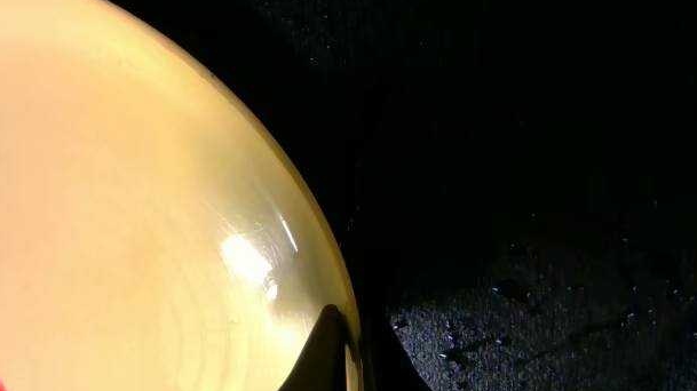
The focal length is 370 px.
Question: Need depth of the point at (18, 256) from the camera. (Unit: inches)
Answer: ~4 inches

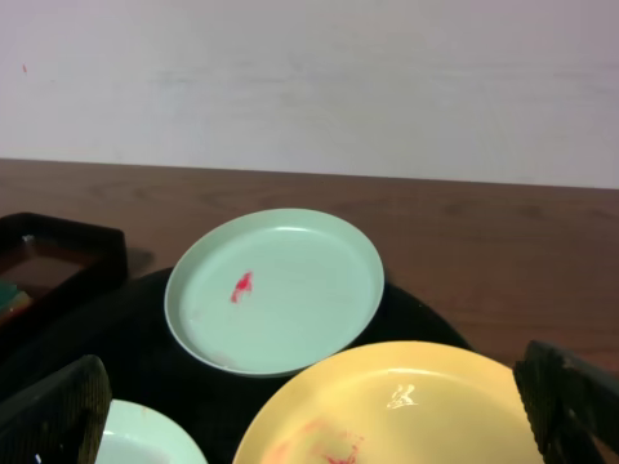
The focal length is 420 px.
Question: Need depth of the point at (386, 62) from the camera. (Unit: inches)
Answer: ~20 inches

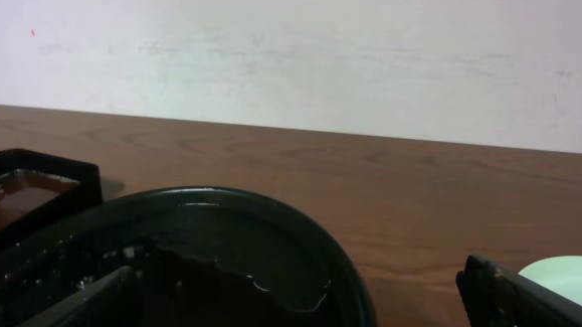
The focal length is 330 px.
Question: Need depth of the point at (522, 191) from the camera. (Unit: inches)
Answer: ~17 inches

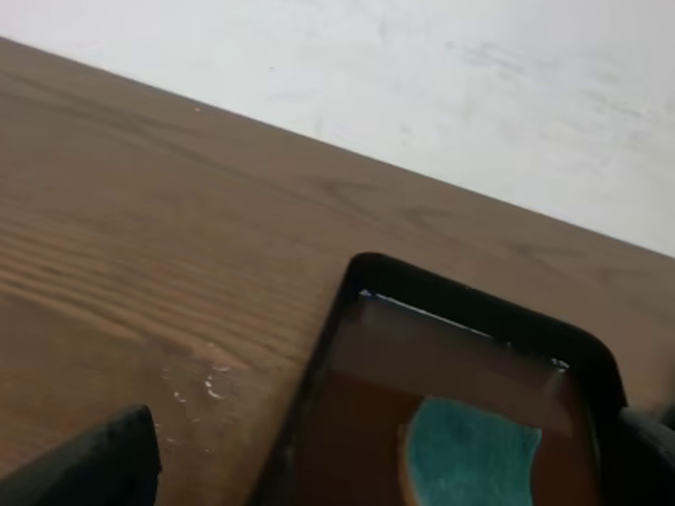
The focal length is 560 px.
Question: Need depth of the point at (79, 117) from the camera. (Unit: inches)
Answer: ~19 inches

